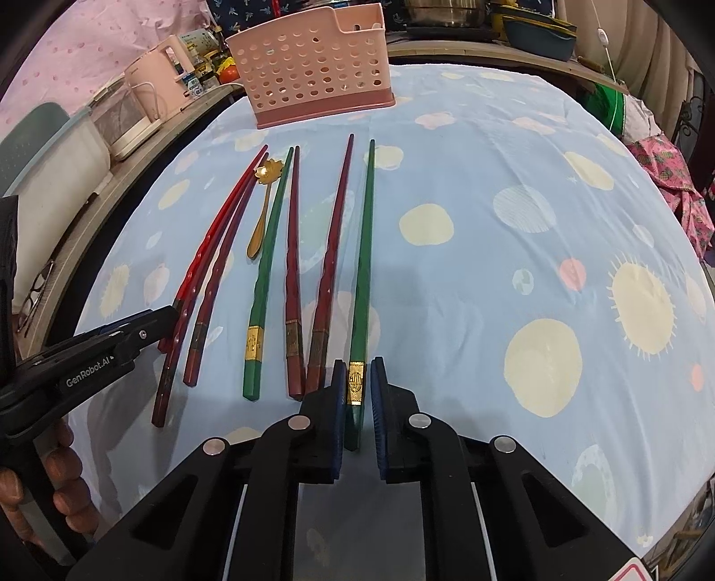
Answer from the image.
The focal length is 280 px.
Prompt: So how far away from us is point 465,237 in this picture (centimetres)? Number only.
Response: 15.2

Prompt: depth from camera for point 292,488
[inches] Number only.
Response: 2.0

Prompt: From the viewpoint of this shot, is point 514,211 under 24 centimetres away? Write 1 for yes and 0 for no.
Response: 1

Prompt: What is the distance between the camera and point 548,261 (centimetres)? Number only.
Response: 13.2

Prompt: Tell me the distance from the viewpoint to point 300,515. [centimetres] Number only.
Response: 9.5

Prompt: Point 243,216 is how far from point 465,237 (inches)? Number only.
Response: 6.7

